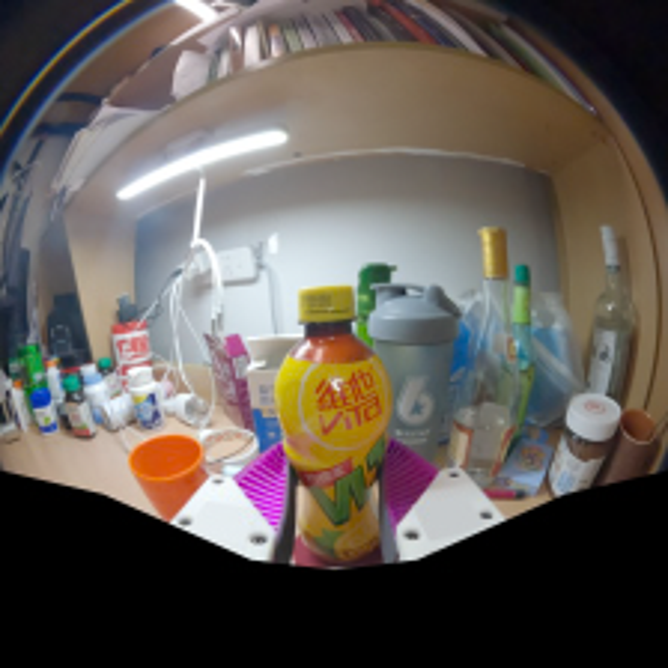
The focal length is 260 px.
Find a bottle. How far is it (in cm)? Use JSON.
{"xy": [332, 392], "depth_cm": 9.7}
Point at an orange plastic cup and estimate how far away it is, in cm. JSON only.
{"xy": [168, 466], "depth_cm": 19.5}
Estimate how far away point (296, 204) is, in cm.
53.5
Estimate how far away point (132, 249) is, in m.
0.496
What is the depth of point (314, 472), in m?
0.108
